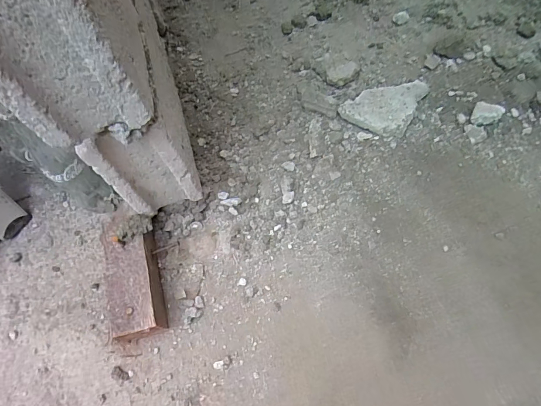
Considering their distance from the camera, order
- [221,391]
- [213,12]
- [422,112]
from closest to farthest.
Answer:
1. [221,391]
2. [422,112]
3. [213,12]

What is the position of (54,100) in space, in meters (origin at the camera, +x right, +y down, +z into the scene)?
(-0.183, -0.087, 0.308)

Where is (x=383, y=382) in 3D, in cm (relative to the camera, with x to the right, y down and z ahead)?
(14.1, 22.6, 45.7)

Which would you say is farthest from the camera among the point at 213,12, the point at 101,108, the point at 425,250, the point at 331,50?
the point at 213,12

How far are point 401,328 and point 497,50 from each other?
58.4 centimetres

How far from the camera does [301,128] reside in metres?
0.639

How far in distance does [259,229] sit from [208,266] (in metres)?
0.095

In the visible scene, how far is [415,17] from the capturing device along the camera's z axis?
776 millimetres

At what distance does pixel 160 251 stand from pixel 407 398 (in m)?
0.392

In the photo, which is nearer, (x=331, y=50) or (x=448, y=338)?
(x=448, y=338)

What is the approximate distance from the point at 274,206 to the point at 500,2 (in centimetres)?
70.8

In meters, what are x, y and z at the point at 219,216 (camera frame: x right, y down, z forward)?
(-0.082, 0.021, 0.581)

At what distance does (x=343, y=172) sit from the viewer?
1.927ft

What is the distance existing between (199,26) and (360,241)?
59.9 centimetres

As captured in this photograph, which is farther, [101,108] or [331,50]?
[331,50]

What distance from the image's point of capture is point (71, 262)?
1.866ft

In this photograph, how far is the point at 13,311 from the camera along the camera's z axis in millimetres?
537

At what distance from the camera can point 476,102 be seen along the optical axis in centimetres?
65.4

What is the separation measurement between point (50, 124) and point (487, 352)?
0.550 metres

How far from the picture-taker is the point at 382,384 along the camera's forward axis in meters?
0.456

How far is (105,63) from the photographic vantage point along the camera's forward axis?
0.278m

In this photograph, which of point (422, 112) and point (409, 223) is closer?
point (409, 223)

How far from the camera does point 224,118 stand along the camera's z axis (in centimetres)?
67.4
